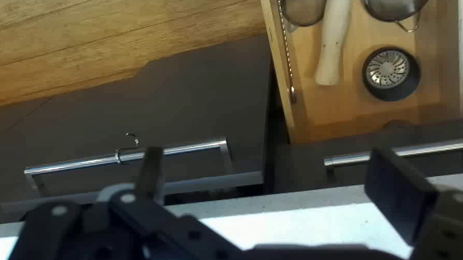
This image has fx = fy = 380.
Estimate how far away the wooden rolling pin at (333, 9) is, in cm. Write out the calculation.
Physical size: about 3.8 cm
Endpoints: (325, 8), (350, 12)
Size in the image = sqrt((350 - 325)^2 + (12 - 8)^2) = 25 px
Depth = focal length * physical size / size in the image = 380 * 3.8 / 25 = 57.8 cm
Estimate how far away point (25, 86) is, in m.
1.264
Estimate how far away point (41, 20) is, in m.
1.153
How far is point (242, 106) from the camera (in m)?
0.663
